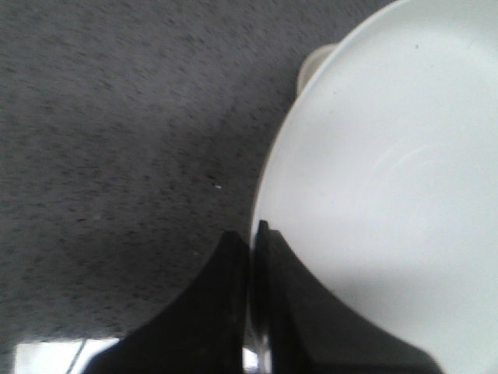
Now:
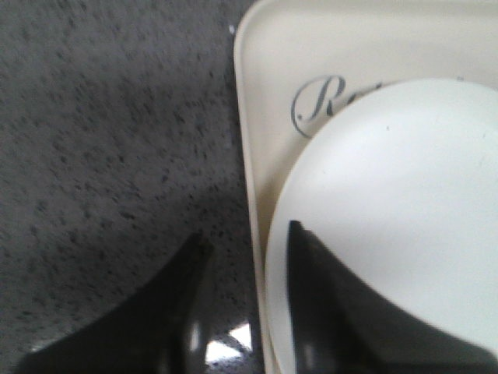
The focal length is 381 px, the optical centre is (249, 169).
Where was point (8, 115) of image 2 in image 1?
[139, 99]
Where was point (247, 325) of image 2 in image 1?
hidden
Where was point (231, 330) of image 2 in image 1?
hidden
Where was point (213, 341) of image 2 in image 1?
hidden
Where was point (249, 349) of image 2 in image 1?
hidden
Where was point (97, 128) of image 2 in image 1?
[196, 115]
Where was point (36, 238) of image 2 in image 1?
[150, 183]
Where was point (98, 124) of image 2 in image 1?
[196, 112]
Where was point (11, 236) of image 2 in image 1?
[134, 179]
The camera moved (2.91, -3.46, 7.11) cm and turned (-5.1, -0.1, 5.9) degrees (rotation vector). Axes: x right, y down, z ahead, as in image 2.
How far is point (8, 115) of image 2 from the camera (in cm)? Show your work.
Same point in image 1: (139, 99)
Lens distortion: small
With the camera's turn undone = (139, 99) rotated by (5.1, 0.1, -5.9) degrees = (129, 75)
Disparity in x = 129 - 8 = 121 px
Pixels from centre = 129 - 249 = -120 px
Depth = (focal length * move right - pixels from centre * move ahead) / disparity = (381 * 2.91 - (-120) * 7.11) / 121 = (1108.71 - (-853.2)) / 121 = 1961.91 / 121 = 16.2 cm
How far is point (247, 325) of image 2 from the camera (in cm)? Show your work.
Same point in image 1: hidden, so can't triangulate
Estimated depth: about 17.1 cm
